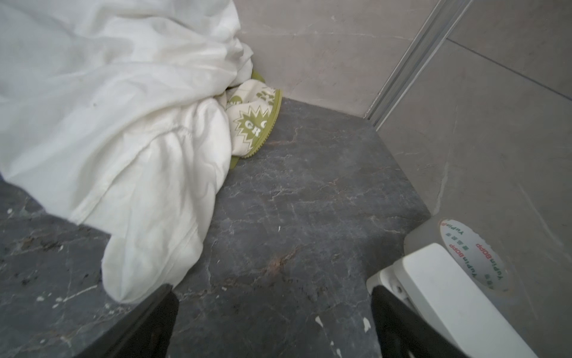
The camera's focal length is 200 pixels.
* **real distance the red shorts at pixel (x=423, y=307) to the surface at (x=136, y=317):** Red shorts not visible.
* **range to the tape at pixel (x=464, y=245):** 24.9 centimeters.
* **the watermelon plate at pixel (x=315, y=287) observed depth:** Not in the image.
